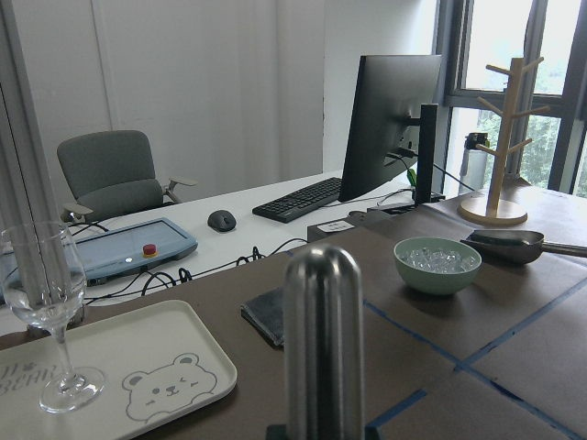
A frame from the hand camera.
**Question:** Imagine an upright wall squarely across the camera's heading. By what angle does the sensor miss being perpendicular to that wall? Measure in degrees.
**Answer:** roughly 68 degrees

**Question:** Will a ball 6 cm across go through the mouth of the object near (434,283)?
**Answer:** yes

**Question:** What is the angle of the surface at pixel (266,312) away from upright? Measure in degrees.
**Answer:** roughly 85 degrees

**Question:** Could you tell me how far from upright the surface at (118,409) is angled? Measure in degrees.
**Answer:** roughly 89 degrees

